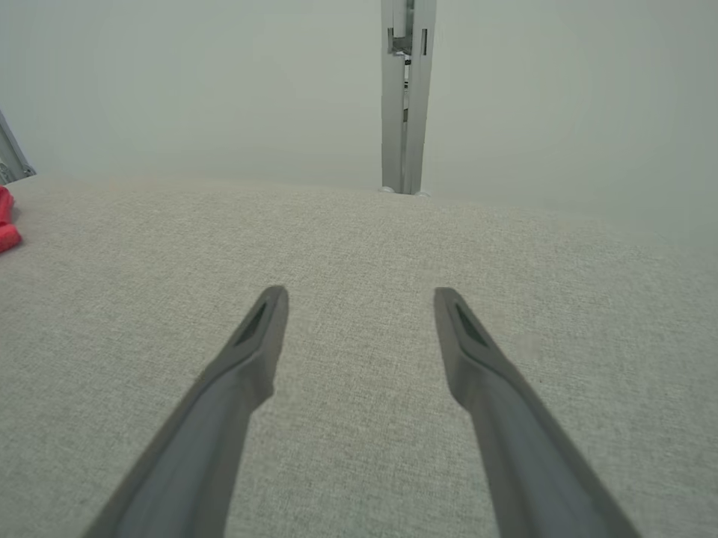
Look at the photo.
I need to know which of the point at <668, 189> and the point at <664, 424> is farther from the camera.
point at <668, 189>
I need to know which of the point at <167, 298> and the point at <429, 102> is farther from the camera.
point at <429, 102>
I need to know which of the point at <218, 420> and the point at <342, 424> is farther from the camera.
point at <342, 424>
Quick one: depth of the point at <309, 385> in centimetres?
19.9
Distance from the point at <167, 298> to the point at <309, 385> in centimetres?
13.0
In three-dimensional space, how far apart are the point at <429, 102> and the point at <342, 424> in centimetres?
55.2
